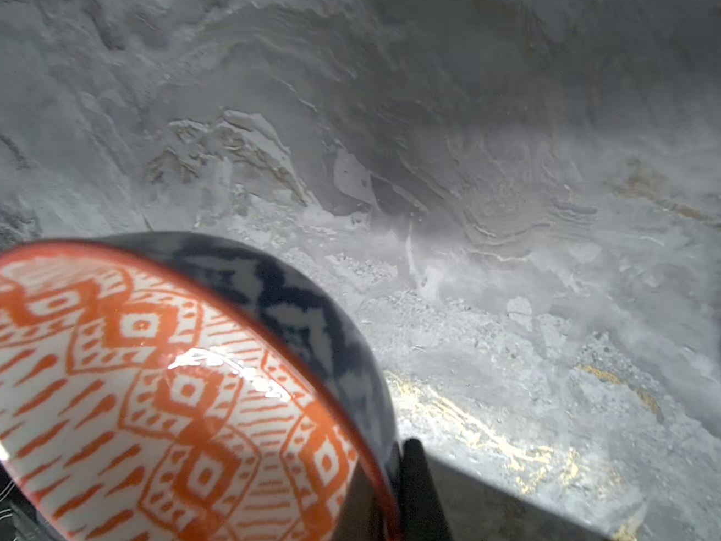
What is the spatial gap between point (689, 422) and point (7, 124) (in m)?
0.575

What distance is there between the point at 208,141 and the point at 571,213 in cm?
22.7

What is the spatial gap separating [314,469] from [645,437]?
14.5cm

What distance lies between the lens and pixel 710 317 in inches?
5.36

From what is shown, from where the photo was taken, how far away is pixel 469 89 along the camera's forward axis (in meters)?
0.164

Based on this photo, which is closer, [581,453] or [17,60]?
[581,453]

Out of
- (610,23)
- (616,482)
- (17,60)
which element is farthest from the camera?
(17,60)

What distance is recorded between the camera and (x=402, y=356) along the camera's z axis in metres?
0.213

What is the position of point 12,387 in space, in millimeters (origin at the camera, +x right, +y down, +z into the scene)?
(-96, 30, 112)

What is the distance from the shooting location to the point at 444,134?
0.573 ft

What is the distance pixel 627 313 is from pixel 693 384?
0.118 feet

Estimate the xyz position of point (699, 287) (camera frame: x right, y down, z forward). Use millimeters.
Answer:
(135, 6, 136)

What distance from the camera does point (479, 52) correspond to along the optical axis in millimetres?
159

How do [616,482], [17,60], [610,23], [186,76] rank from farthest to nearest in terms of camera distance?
[17,60] → [186,76] → [616,482] → [610,23]

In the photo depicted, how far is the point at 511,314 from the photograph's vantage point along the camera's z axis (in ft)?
0.579

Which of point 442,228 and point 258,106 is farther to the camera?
point 258,106

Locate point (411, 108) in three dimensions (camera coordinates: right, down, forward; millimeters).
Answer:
(26, -77, 180)

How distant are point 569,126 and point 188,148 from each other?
241mm

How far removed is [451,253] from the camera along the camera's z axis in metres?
0.185

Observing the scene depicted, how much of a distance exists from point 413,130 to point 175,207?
19.5cm

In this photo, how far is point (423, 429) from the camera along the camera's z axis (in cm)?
21.5

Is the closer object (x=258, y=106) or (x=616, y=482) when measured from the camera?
(x=616, y=482)

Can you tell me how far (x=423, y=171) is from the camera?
0.602 ft
